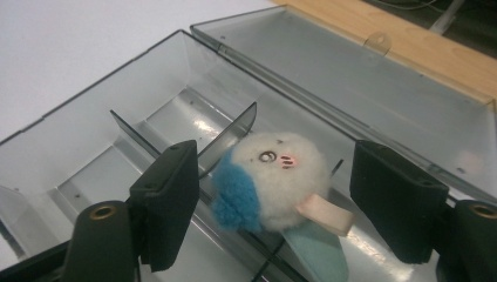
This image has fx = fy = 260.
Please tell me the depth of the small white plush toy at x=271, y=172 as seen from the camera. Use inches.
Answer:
4.1 in
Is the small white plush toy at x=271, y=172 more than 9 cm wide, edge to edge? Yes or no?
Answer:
No
